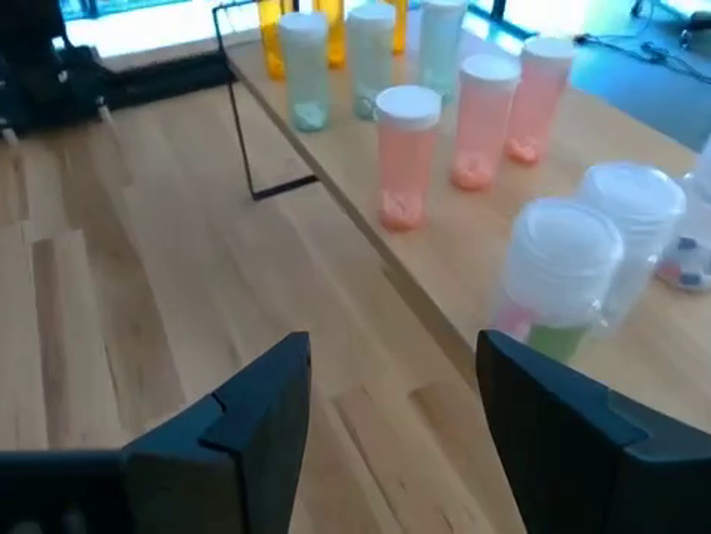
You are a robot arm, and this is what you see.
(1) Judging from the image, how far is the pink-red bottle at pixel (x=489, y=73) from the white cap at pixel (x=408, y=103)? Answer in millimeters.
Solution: 47 mm
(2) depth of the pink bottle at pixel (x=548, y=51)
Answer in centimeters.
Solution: 22.6 cm
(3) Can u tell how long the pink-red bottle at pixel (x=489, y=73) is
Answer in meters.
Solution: 0.063 m
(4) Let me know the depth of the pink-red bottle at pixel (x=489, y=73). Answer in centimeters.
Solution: 21.1 cm
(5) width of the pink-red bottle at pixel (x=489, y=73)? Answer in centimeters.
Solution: 2.2 cm
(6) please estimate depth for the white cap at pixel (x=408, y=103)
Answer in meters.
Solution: 0.192 m
